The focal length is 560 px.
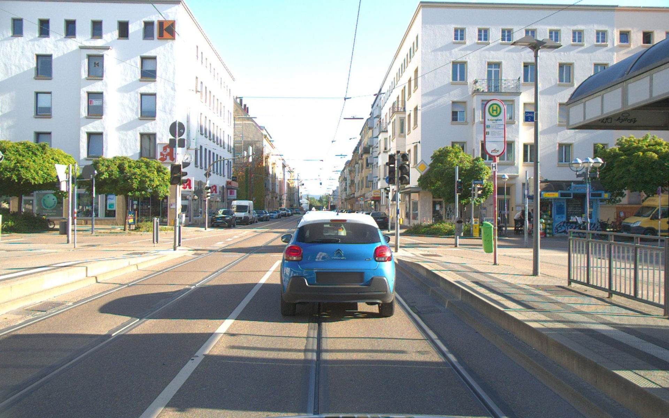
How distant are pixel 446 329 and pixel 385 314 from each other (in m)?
1.10

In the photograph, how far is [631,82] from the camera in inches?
219

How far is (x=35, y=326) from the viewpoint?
751cm

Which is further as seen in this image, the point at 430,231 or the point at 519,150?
the point at 519,150

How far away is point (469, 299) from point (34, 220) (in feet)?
124

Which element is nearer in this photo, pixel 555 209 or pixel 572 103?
pixel 572 103

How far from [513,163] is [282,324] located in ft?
137

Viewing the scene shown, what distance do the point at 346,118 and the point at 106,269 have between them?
35.9 metres

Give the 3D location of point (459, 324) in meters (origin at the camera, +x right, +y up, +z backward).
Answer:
(1.63, -1.55, -7.71)

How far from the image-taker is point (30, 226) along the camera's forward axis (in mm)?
37304

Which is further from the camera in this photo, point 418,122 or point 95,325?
point 418,122

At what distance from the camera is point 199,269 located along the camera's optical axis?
14.4 metres

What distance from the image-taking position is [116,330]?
7.18 meters

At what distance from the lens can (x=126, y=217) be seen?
46.1 metres

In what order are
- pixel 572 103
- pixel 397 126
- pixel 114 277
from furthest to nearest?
pixel 397 126, pixel 114 277, pixel 572 103

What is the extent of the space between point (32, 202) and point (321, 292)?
4565cm

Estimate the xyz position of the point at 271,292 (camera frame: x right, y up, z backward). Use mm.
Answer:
(-1257, -1526, -10384)

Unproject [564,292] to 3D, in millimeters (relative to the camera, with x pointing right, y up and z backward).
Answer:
(3436, -1271, -8603)

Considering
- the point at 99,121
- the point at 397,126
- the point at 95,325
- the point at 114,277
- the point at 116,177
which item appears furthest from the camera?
the point at 397,126

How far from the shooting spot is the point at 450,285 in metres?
9.96

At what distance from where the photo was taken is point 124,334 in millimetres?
6977

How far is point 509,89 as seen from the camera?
47132 millimetres

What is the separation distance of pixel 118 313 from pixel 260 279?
4.17 meters
